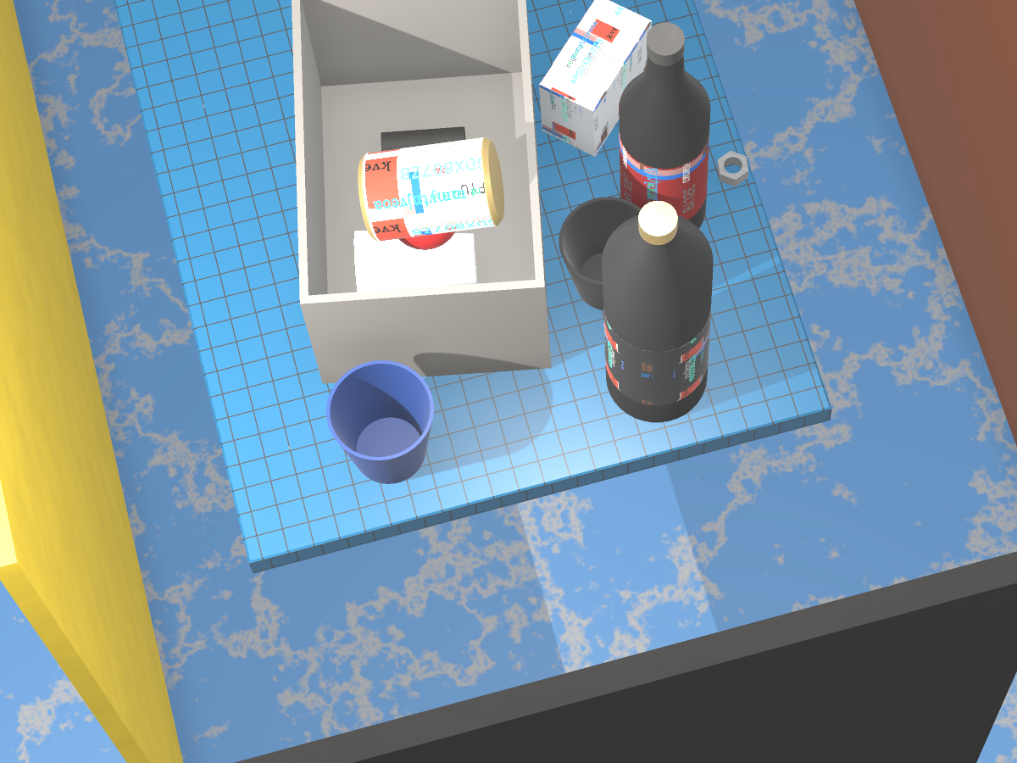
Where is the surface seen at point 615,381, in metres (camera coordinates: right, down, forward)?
(0.091, 0.000, 2.302)

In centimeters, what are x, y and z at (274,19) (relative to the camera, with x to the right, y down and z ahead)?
(-21.7, -33.4, 251.3)

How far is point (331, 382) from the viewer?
93.30 inches

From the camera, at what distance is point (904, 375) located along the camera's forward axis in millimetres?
3200

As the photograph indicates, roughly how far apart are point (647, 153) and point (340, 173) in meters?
0.332

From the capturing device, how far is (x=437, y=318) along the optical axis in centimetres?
225.5

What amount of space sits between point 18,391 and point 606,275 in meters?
0.607

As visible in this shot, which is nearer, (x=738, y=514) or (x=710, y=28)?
(x=738, y=514)

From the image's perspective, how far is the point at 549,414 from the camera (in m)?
2.350

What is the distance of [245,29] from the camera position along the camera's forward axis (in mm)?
2511

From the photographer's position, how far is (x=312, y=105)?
2.375 metres

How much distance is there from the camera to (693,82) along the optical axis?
87.47 inches

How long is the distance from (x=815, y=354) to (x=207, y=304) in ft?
3.371

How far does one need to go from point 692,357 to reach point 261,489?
1.292 ft

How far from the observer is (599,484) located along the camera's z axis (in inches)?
124.64

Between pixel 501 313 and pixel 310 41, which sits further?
pixel 310 41
